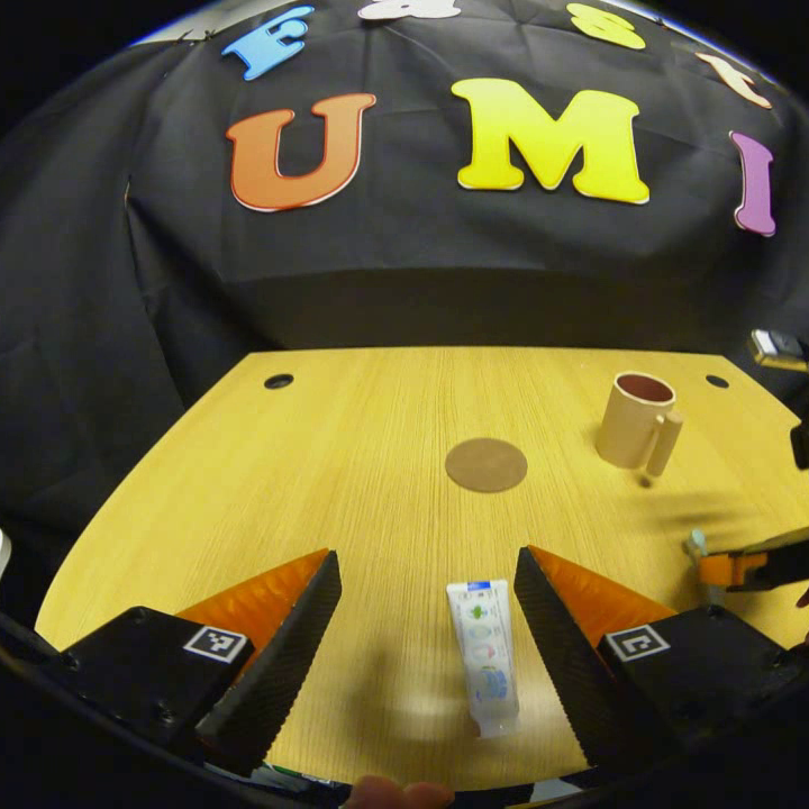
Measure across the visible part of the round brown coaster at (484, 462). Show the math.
Physical span ≈ 8.4 cm
Edge pixels: (445, 465), (526, 465)
Span in the image = 526 − 445 = 81 px
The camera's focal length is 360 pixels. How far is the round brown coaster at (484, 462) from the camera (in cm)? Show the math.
Depth = focal length × physical span ÷ span in the image = 360 × 8.4 ÷ 81 = 37.3 cm
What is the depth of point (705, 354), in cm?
62.9
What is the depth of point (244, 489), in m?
0.321
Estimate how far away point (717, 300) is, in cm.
55.0
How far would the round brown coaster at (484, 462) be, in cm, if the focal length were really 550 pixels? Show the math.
Depth = focal length × physical span ÷ span in the image = 550 × 8.4 ÷ 81 = 57.0 cm
